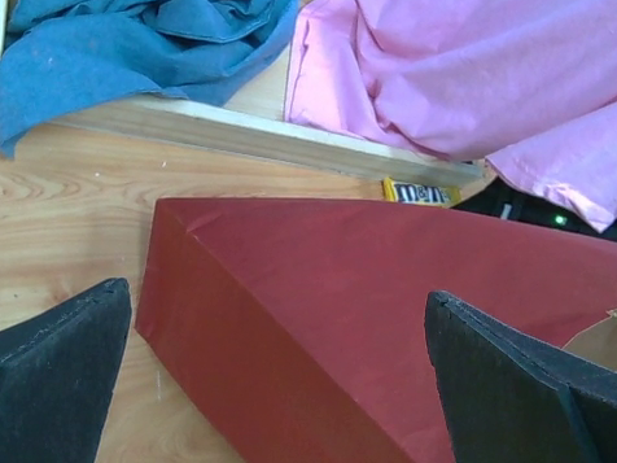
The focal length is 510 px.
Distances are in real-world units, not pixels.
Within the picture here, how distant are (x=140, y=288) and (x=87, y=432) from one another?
0.308m

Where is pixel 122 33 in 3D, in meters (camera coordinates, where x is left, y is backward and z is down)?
(0.159, -0.421, -0.169)

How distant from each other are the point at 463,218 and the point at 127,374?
0.270m

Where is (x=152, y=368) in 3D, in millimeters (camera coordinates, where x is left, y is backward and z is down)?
(124, -393, 109)

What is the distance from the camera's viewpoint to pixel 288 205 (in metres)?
0.352

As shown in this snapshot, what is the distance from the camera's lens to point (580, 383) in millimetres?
81

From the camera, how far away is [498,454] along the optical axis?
0.100m

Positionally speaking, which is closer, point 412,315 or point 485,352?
point 485,352

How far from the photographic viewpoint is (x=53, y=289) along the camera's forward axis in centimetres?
37.2

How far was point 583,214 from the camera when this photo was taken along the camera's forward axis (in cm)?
48.8

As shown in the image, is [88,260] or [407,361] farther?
[88,260]

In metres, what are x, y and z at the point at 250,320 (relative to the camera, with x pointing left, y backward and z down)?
(0.031, -0.273, 0.048)

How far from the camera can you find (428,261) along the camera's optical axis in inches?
11.40

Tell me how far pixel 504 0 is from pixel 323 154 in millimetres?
254

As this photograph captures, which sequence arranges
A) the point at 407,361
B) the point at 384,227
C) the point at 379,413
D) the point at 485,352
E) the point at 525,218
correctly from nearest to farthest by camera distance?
the point at 485,352 < the point at 379,413 < the point at 407,361 < the point at 384,227 < the point at 525,218

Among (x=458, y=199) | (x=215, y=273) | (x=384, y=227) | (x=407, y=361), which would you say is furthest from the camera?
(x=458, y=199)

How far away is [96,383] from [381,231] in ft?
0.741

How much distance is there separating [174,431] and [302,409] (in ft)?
0.608

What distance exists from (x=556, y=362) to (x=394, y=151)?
20.04 inches

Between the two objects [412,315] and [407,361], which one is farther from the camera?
[412,315]

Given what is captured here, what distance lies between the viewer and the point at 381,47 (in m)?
0.655

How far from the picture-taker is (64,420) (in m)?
0.102

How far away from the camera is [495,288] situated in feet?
0.855
